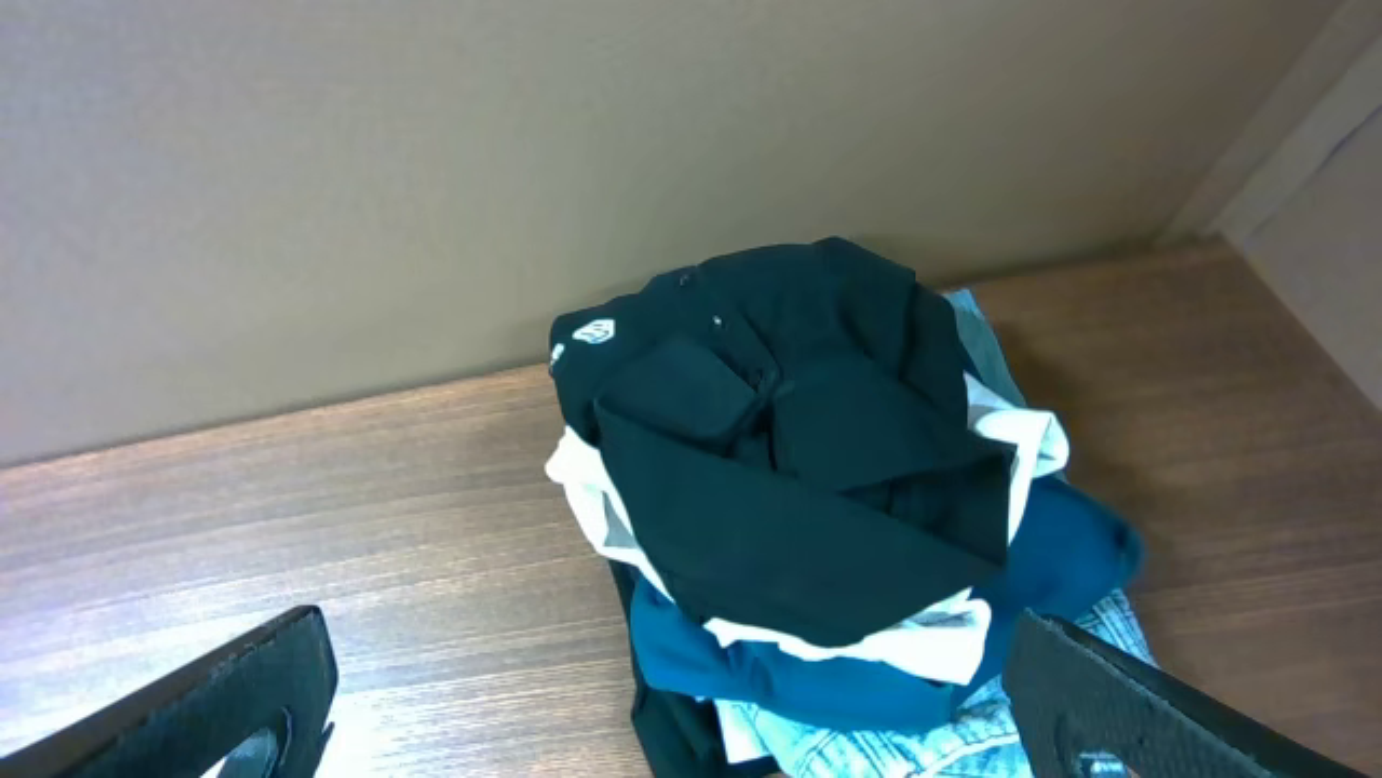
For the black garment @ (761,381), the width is 18.1 cm.
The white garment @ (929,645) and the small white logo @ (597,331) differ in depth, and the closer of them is the white garment.
